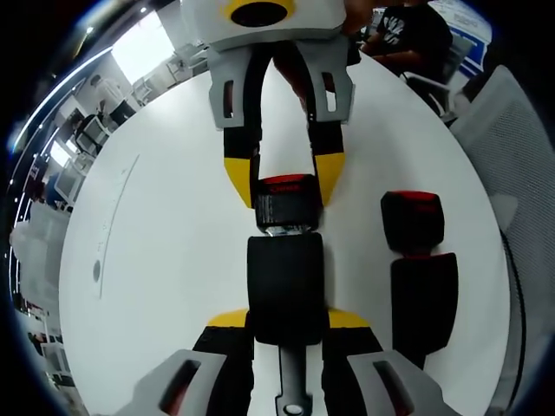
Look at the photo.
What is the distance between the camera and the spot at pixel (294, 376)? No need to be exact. Around 94 mm
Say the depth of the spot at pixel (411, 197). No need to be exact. Around 118 mm
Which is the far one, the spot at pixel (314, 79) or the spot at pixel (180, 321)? The spot at pixel (180, 321)
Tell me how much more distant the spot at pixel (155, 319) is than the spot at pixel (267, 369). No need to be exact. Around 28 mm
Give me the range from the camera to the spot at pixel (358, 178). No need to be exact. Around 165 mm
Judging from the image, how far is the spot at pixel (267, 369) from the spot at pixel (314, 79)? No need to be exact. Around 213 mm
